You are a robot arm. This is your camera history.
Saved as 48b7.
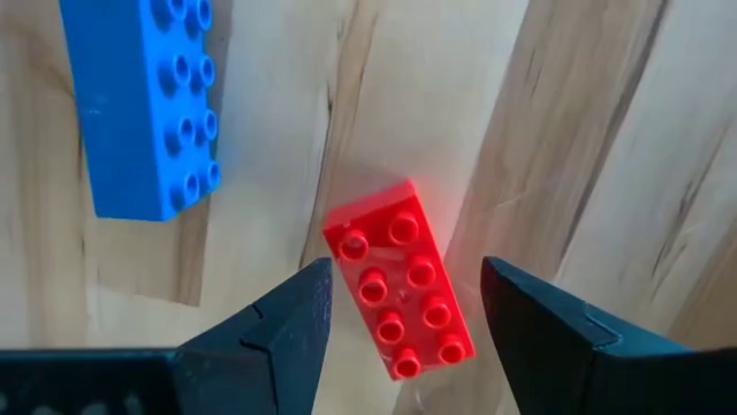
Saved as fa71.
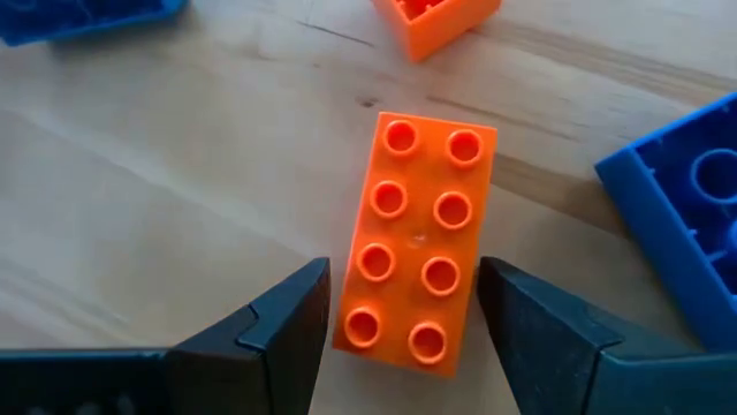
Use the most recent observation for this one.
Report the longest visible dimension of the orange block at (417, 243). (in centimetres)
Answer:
around 6.1 cm
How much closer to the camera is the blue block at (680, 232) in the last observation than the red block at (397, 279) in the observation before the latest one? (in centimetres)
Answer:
4.1 cm
